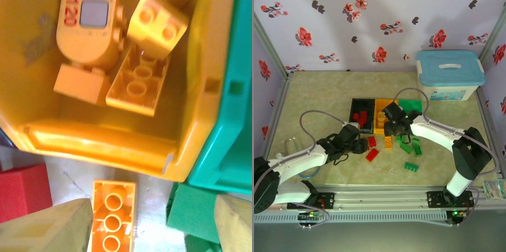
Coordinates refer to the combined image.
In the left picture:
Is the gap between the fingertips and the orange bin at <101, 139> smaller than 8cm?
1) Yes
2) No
1
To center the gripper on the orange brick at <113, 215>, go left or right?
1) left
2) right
1
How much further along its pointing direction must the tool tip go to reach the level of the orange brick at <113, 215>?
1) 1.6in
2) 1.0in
1
